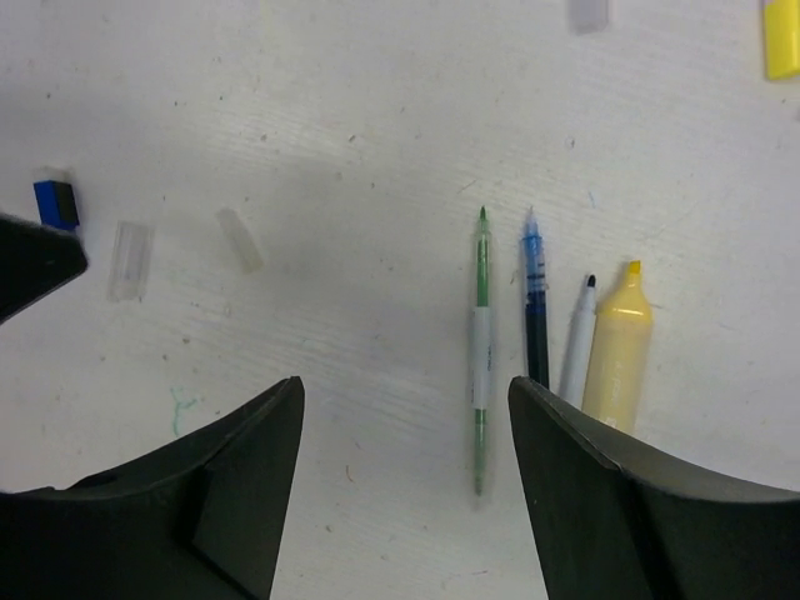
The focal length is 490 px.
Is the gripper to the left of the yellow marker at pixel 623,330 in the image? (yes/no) yes
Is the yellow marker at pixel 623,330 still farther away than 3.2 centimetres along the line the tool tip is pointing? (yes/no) yes
